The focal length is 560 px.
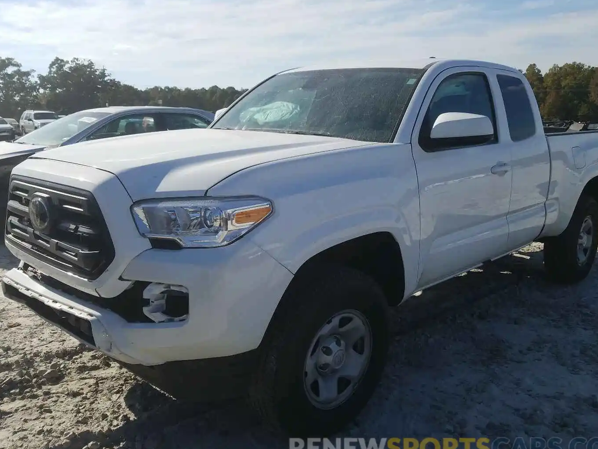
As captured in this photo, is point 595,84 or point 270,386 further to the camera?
point 595,84

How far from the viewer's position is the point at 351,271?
2821 millimetres

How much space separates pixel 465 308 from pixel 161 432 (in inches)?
114

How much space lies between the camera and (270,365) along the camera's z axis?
2.51 m

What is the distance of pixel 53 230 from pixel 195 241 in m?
0.83

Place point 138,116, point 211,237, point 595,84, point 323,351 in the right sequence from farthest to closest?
point 595,84, point 138,116, point 323,351, point 211,237

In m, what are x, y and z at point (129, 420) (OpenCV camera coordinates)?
(-0.92, 1.07, 3.07)

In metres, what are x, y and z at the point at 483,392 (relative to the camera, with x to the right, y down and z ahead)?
(1.12, 1.02, 3.43)

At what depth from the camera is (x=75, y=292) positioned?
106 inches

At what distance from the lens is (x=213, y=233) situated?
2.34 m

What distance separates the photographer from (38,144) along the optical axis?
719cm

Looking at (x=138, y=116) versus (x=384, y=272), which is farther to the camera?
(x=138, y=116)

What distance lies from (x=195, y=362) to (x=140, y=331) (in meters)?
0.27

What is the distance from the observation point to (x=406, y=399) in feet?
10.9

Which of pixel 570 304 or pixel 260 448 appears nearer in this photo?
pixel 260 448

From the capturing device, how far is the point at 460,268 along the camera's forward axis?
381 cm

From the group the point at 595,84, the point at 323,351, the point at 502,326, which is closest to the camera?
the point at 323,351

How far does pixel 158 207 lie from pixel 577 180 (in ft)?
13.4

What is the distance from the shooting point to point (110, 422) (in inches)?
120

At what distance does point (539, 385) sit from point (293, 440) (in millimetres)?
1681

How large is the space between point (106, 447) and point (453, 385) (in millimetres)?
2039

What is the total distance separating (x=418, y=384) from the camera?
3.50m

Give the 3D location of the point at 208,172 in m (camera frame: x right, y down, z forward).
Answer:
(-0.41, -0.23, 2.51)
